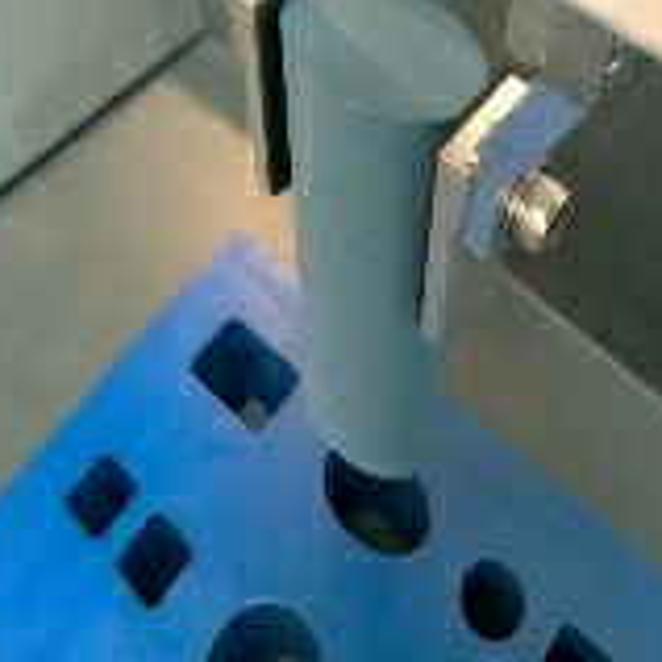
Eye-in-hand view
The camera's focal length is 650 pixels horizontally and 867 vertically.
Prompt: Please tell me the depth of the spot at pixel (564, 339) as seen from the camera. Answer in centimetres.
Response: 33.6 centimeters

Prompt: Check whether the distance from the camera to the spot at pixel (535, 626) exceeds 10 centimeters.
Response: yes

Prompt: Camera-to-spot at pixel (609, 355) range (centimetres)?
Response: 32.9 centimeters

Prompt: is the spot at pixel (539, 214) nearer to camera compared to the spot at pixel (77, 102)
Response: yes

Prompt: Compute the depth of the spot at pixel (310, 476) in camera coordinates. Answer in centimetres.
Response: 25.3 centimeters

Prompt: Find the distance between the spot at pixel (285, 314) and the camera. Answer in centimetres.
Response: 29.3 centimeters

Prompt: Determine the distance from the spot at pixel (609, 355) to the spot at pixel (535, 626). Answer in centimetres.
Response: 14.6 centimeters

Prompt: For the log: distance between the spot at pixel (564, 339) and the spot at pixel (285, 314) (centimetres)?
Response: 14.8 centimeters

